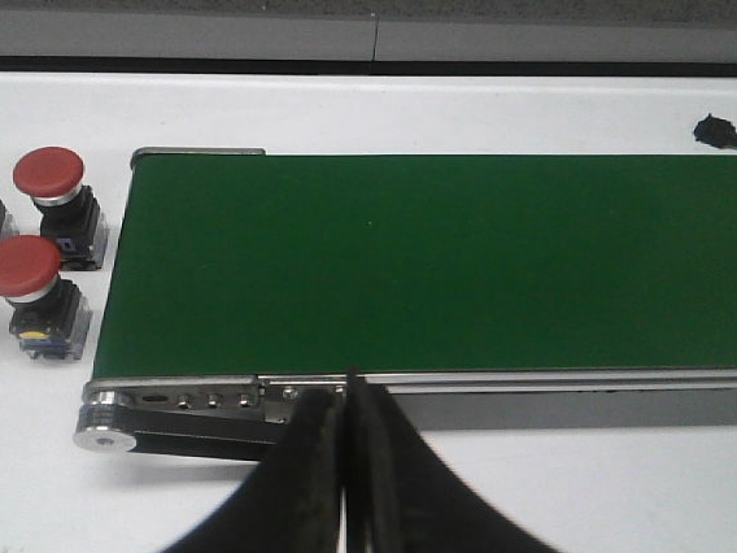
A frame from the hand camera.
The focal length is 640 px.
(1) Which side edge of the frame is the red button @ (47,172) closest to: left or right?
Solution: Left
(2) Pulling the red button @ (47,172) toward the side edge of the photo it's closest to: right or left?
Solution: Left
